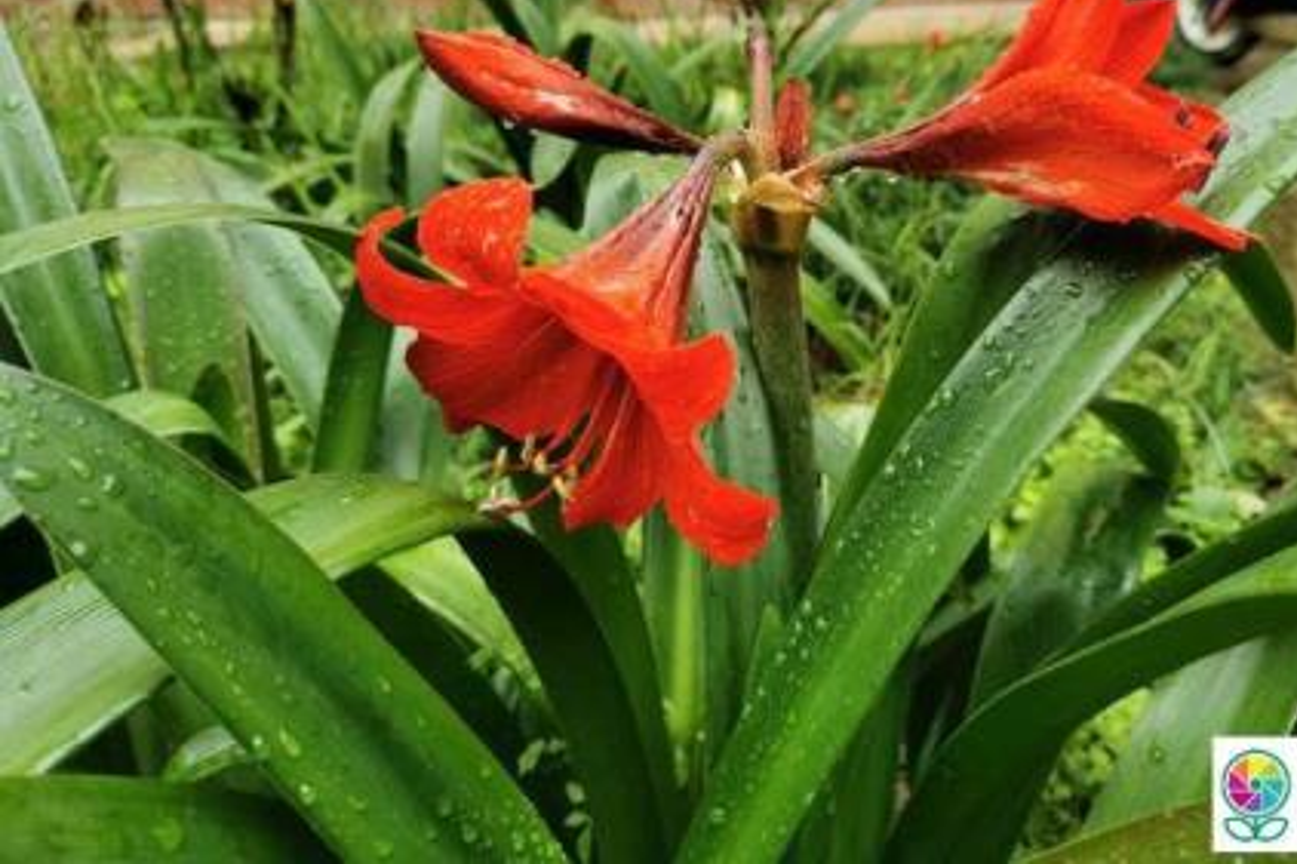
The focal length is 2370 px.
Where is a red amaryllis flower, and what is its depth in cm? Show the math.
Location: (576, 355)
Edges: (391, 210), (766, 530)
Size in pixels = sqrt((766 - 391)^2 + (530 - 210)^2) = 493 px
Physical size ≈ 16.0 cm
Depth = focal length * physical size / size in pixels = 2370 * 16.0 / 493 = 76.9 cm
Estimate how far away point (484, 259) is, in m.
0.756
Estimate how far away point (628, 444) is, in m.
0.782
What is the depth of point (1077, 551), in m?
0.955
